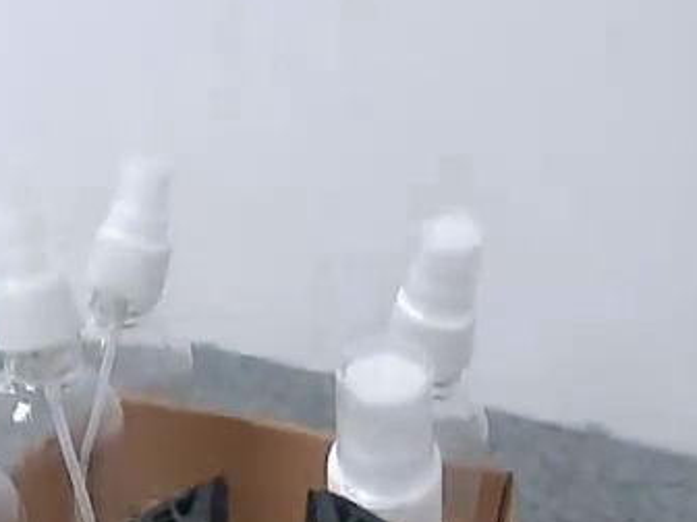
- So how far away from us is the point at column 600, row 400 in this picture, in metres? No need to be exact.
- ~0.49 metres
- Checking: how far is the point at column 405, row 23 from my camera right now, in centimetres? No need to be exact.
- ~45 centimetres
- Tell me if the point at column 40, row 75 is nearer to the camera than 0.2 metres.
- no
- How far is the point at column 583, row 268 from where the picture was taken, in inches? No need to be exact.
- ~18 inches
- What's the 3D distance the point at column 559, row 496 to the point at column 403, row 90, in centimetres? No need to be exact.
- ~21 centimetres
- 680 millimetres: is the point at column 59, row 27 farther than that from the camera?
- no
